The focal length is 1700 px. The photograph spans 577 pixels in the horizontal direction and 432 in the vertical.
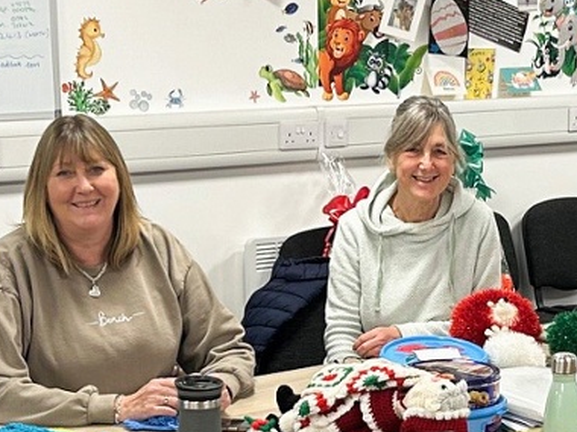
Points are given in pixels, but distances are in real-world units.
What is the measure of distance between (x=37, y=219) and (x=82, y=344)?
253 millimetres

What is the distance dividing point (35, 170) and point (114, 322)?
33 cm

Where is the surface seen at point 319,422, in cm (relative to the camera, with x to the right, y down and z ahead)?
(5, 32, 262)

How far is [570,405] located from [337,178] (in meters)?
2.44

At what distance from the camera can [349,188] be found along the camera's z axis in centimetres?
475

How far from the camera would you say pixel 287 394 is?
9.77ft

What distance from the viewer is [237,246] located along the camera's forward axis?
15.1 feet

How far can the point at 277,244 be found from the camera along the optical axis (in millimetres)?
4644

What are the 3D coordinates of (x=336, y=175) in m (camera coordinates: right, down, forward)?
(0.13, -0.11, 4.72)

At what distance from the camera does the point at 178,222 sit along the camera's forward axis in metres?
4.49

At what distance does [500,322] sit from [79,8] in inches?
58.3

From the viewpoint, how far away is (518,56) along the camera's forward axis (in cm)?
500

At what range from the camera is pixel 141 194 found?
14.4ft

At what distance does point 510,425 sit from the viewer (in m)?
2.76

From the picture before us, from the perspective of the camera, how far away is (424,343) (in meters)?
3.17

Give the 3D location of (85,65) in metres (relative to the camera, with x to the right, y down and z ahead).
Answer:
(-0.50, -0.37, 4.29)
